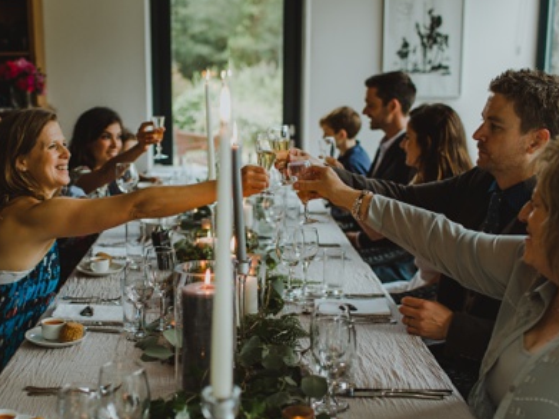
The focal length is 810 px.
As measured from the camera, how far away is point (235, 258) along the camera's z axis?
173 centimetres

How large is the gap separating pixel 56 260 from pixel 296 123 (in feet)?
13.6

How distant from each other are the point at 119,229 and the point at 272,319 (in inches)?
78.4

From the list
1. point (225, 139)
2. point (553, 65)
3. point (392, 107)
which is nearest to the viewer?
point (225, 139)

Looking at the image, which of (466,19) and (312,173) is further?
(466,19)

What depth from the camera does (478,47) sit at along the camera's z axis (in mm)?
6169

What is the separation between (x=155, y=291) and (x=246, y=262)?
0.34 metres

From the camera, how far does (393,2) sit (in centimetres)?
607

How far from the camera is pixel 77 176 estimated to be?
13.7 feet

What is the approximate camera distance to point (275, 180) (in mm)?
4090

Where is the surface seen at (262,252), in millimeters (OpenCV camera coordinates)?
(-58, 145, 2732)

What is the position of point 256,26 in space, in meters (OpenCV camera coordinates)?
(-0.18, -1.42, 6.35)

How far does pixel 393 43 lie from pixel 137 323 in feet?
15.3

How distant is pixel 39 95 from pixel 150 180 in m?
1.29

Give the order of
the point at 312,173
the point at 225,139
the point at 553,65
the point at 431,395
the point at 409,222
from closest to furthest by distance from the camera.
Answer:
the point at 225,139 < the point at 431,395 < the point at 409,222 < the point at 312,173 < the point at 553,65

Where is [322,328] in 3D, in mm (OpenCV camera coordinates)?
(77, 215, 1468)

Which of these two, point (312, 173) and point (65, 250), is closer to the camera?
point (312, 173)

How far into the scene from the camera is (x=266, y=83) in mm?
6436

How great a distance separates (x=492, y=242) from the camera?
1993mm

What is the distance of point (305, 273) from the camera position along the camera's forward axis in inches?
94.2

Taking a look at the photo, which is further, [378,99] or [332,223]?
[378,99]

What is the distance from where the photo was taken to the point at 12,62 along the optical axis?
5.39 metres

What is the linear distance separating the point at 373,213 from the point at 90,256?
115cm
